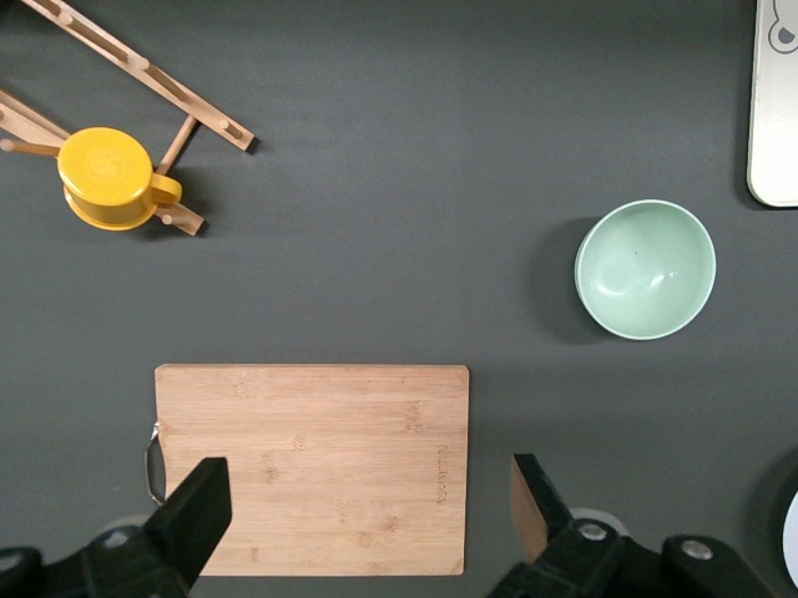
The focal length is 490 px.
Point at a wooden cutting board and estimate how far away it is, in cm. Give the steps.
Location: (344, 455)
Edges: (166, 470), (465, 470)
Size in the image = 465 - 166 = 299 px
Physical size ~ 32.3 cm
Depth = focal length * physical size / size in the image = 490 * 32.3 / 299 = 52.9 cm
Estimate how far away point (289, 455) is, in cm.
51.9
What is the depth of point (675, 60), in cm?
48.8
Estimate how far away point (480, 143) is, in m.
0.494
